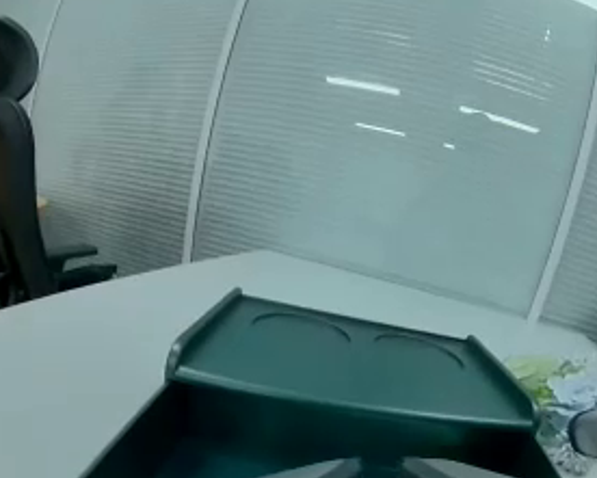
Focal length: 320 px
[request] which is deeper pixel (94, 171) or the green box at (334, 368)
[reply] pixel (94, 171)
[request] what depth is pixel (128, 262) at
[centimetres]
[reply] 132.5
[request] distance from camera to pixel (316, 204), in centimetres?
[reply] 102.6
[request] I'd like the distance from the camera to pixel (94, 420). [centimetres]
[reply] 21.8
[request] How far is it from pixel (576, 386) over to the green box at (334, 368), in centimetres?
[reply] 23.7
